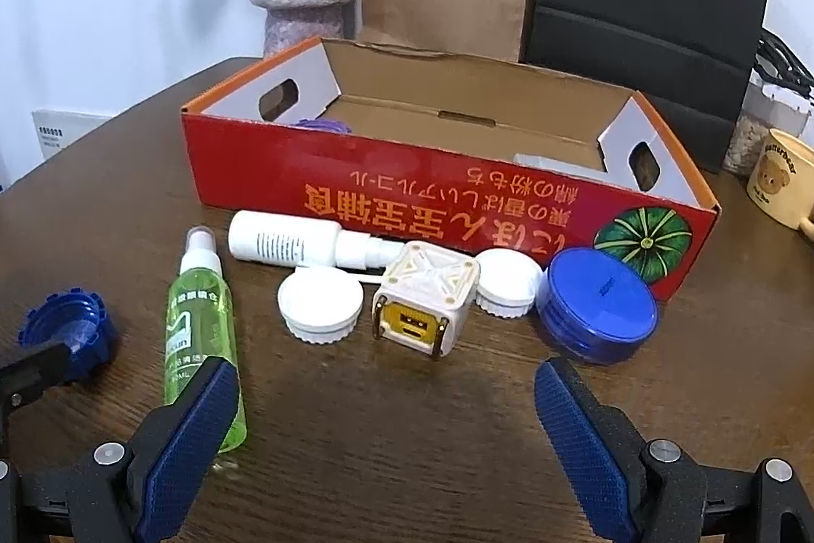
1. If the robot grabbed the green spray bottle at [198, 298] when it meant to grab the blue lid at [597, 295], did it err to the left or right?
left
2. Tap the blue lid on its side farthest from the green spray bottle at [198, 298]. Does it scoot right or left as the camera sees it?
left
